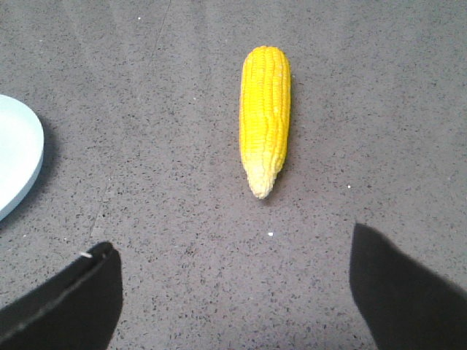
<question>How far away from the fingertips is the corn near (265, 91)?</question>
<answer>24.7 cm</answer>
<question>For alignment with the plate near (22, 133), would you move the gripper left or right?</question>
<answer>Left</answer>
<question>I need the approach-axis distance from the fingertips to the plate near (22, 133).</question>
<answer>25.1 cm</answer>
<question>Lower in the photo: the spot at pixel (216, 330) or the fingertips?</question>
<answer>The spot at pixel (216, 330)</answer>
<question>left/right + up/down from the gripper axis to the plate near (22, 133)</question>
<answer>Left 21.3 cm, down 2.5 cm</answer>
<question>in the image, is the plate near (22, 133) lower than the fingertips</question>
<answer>No</answer>
